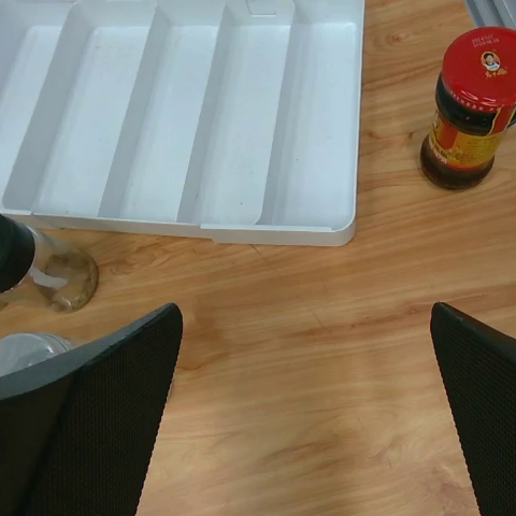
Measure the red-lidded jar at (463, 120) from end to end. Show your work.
Actual span ≈ 13.5 cm
Edge pixels: (430, 178), (515, 30)
Apparent span = √((515 − 430)² + (178 − 30)²) = 171 px
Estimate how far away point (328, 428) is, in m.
0.346
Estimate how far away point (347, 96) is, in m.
0.436
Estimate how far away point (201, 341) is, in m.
0.380
